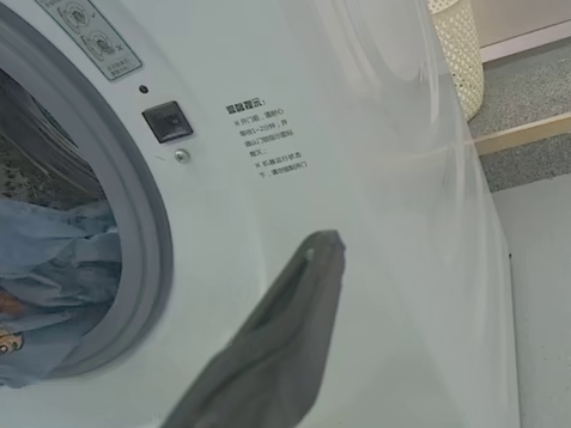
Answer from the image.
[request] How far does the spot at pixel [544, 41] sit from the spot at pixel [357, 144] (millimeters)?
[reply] 917
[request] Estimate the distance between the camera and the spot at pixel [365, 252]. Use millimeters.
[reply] 368
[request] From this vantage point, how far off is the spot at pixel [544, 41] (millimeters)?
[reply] 1084
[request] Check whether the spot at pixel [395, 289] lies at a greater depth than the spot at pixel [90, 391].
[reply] No
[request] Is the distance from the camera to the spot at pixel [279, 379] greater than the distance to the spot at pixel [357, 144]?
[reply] No
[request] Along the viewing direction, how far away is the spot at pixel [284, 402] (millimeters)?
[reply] 88
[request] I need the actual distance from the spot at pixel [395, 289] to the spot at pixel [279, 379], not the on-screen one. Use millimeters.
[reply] 300
